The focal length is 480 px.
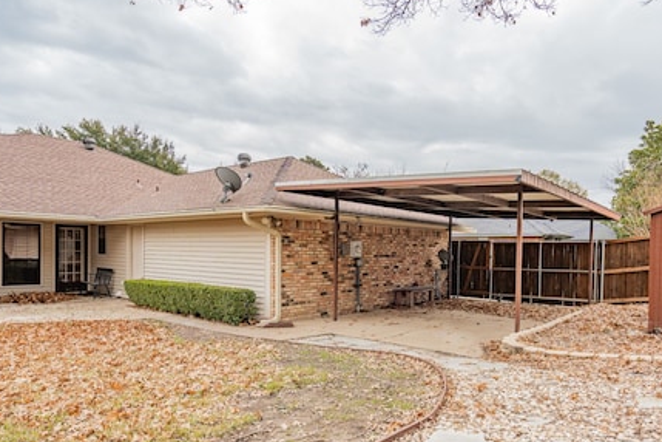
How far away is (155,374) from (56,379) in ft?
3.27

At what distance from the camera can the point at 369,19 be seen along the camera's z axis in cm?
597

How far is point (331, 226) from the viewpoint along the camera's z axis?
35.2ft

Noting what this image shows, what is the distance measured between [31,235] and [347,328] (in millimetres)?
10075

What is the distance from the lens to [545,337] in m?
7.38

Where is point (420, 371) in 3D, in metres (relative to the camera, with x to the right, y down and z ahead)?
(1.07, 1.80, 5.48)

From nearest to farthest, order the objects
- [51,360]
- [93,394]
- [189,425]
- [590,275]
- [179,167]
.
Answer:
1. [189,425]
2. [93,394]
3. [51,360]
4. [590,275]
5. [179,167]

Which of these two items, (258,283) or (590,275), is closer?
(258,283)

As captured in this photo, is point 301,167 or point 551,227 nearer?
point 301,167

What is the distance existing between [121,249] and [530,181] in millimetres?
12012

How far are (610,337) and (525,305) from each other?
500 centimetres

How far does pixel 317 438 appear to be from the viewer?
3.55 meters

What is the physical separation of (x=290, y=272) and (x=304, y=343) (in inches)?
101

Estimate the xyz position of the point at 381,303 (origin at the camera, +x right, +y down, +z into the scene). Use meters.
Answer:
(1.30, 2.09, 11.78)

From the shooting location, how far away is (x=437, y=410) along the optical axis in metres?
3.90

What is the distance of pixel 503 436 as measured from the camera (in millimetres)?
3328

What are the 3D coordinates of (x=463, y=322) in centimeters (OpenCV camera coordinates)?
(275, 210, 947)

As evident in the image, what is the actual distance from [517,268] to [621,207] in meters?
19.0

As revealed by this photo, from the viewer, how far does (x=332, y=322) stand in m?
9.65

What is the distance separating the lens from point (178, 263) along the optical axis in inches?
484

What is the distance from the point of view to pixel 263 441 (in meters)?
3.58

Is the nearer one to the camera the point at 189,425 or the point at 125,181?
the point at 189,425

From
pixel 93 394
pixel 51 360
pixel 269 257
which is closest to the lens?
pixel 93 394
